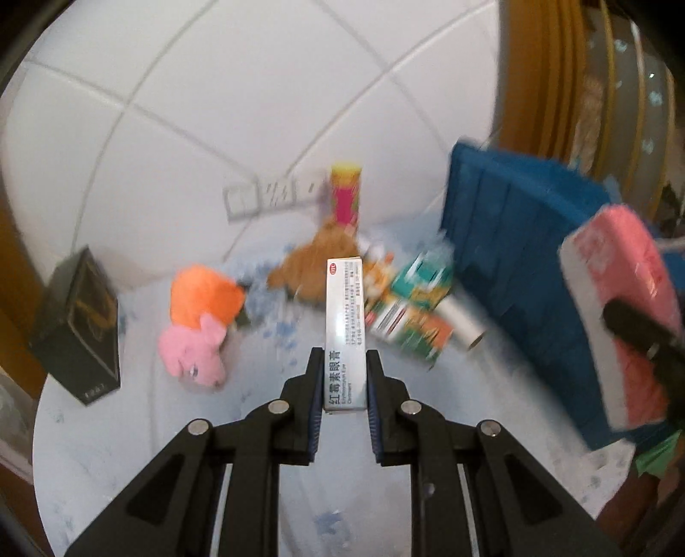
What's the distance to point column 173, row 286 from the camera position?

~35.7 centimeters

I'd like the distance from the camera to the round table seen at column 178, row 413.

~31.2 centimeters

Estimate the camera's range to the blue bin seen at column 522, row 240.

~29.8 centimeters

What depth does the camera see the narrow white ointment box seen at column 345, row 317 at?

~12.4 centimeters

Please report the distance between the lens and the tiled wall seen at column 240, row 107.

~41.7 centimeters

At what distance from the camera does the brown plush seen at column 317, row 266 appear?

~43.2 centimeters

